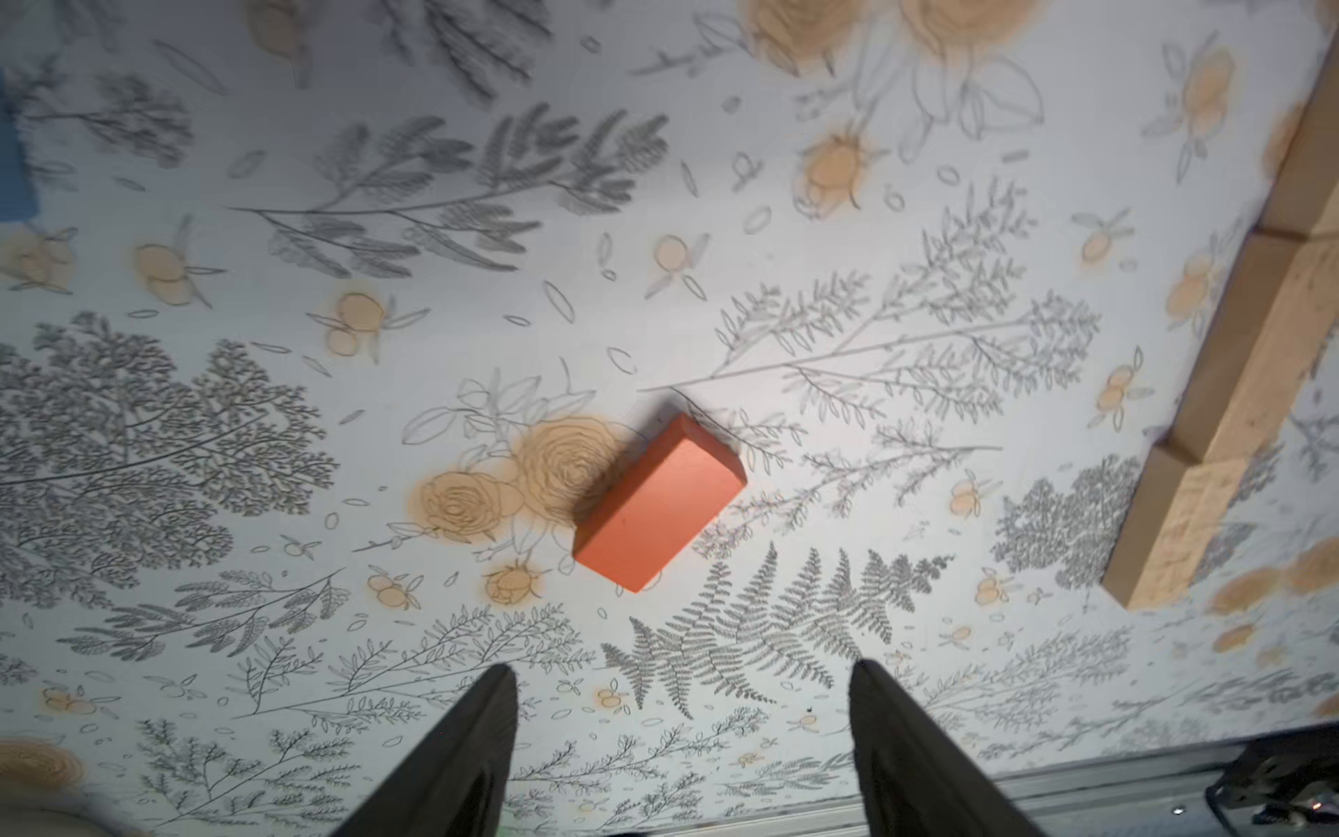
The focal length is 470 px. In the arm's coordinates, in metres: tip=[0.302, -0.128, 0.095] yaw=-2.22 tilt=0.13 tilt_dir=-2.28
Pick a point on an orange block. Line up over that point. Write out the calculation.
Orange block: at (681, 483)
Going straight down, the gripper lands at: (649, 485)
Gap right in the image ~ 0.010 m
Gap up in the image ~ 0.000 m
Image right, in the arm's axes = (cos(yaw), sin(yaw)) = (cos(-2.22), sin(-2.22)) = (-0.605, -0.797)
Image up, in the arm's axes = (-sin(yaw), cos(yaw)) = (0.797, -0.605)
Move = gap right * image right + gap up * image up = 0.010 * (-0.605, -0.797) + 0.000 * (0.797, -0.605) = (-0.006, -0.008) m
Target = tip + move = (0.302, -0.128) + (-0.006, -0.008) = (0.296, -0.136) m
Distance to move = sqrt((-0.006)**2 + (-0.008)**2) = 0.010 m
Already lined up (within 0.02 m)? 0.010 < 0.02, so yes
